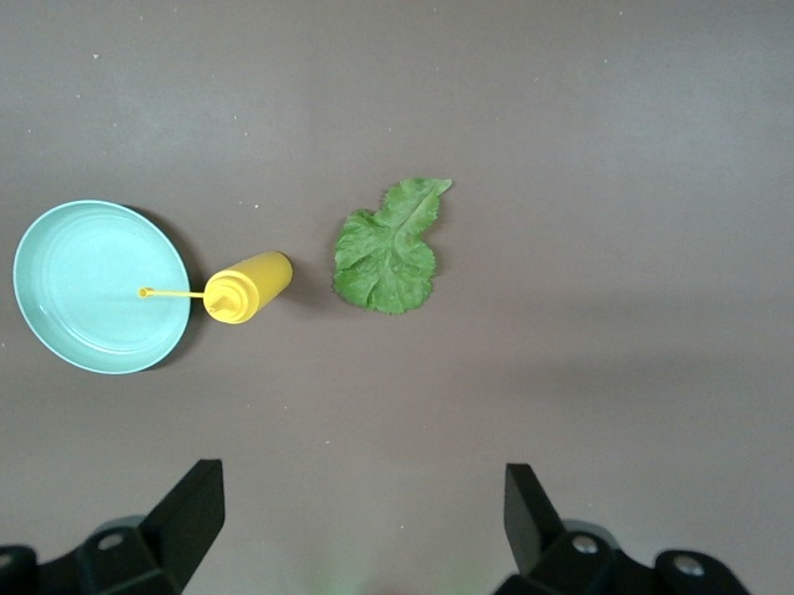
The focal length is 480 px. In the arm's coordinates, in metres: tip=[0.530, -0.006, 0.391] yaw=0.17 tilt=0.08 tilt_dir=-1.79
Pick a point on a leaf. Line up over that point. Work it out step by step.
Leaf: pixel (385, 273)
Going straight down, the gripper lands at: (397, 287)
Error right in the picture ≈ -0.013 m
Error up in the picture ≈ 0.017 m
Picture right, in the arm's axes = (cos(yaw), sin(yaw)) = (cos(0.17), sin(0.17)) = (0.986, 0.169)
Picture up, in the arm's axes = (-sin(yaw), cos(yaw)) = (-0.169, 0.986)
Move = error right × picture right + error up × picture up = -0.013 × (0.986, 0.169) + 0.017 × (-0.169, 0.986) = (-0.016, 0.015) m
Goal = tip + move = (0.530, -0.006) + (-0.016, 0.015) = (0.514, 0.009) m
Length of the move = √((-0.016)² + 0.015²) = 0.022 m
Lined up before moving (within 0.02 m)? 0.022 ≥ 0.02, so no
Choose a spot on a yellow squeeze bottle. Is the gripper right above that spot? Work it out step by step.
Yellow squeeze bottle: pixel (238, 290)
Going straight down, the gripper lands at: (397, 287)
Error right in the picture ≈ -0.129 m
Error up in the picture ≈ 0.022 m
Picture right, in the arm's axes = (cos(yaw), sin(yaw)) = (cos(0.17), sin(0.17)) = (0.986, 0.169)
Picture up, in the arm's axes = (-sin(yaw), cos(yaw)) = (-0.169, 0.986)
Move = error right × picture right + error up × picture up = -0.129 × (0.986, 0.169) + 0.022 × (-0.169, 0.986) = (-0.131, 0.000) m
Goal = tip + move = (0.530, -0.006) + (-0.131, 0.000) = (0.399, -0.006) m
Length of the move = √((-0.131)² + 0.000²) = 0.131 m
Lined up (within 0.02 m)? 0.131 ≥ 0.02, so no
